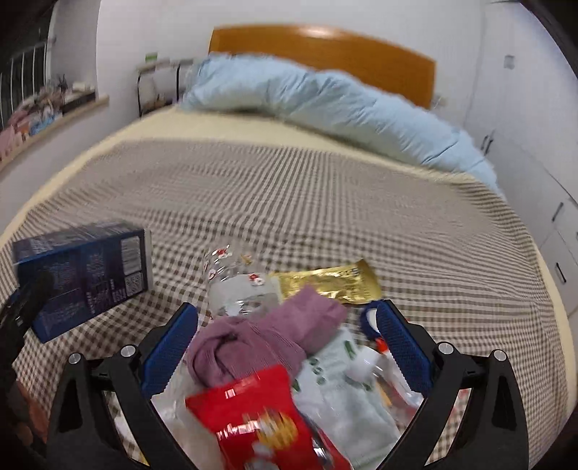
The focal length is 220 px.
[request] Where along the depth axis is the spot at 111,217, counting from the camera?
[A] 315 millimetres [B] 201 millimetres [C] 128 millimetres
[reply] A
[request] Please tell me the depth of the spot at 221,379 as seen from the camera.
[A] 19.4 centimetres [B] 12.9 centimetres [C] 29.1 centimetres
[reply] B
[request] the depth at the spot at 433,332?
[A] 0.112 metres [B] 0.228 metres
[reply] B
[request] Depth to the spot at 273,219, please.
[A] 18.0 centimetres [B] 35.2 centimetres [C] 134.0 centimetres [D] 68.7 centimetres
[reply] B
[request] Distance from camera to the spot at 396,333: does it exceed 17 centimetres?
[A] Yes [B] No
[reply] B
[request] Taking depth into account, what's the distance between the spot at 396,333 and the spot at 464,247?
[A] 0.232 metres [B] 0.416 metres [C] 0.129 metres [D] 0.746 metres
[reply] B
